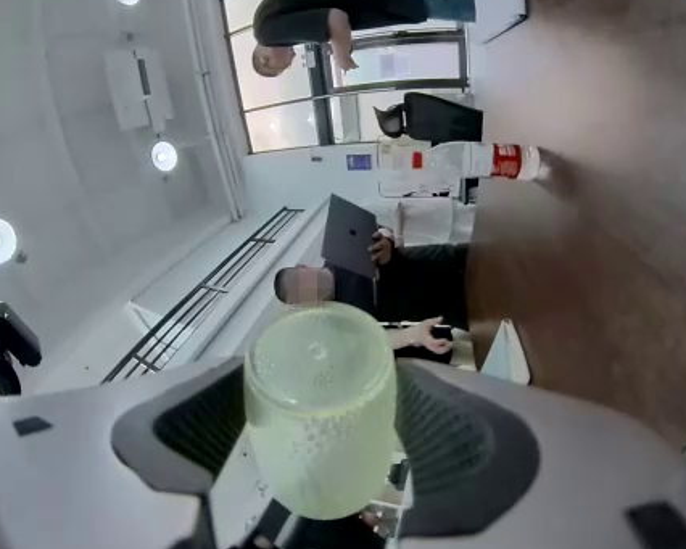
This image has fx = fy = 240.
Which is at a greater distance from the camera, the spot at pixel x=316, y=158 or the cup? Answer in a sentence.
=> Depth comparison of the spot at pixel x=316, y=158 and the cup: the farther is the spot at pixel x=316, y=158.
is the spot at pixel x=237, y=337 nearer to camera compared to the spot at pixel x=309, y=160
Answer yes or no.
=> Yes
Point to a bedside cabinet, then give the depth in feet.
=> I don't see the bedside cabinet anywhere in the frame.
